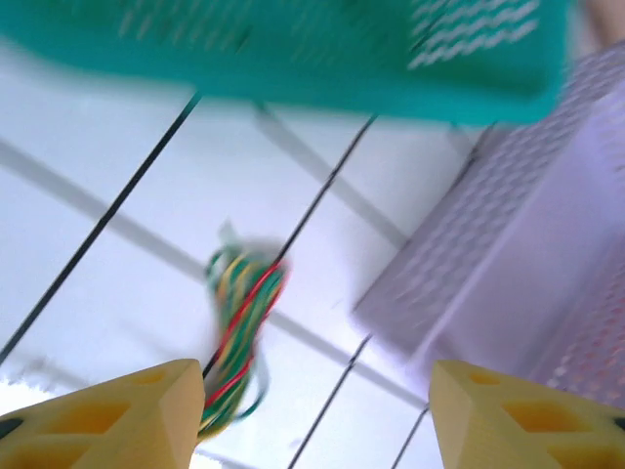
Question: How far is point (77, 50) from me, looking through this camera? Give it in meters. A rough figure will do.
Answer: 0.11 meters

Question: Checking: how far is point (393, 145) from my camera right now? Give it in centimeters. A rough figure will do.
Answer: 29 centimeters

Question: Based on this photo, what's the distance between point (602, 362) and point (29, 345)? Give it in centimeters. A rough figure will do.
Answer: 47 centimeters

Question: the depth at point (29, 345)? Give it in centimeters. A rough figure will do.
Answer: 20 centimeters

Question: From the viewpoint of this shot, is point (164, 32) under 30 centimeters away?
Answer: yes

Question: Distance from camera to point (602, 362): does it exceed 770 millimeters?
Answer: no

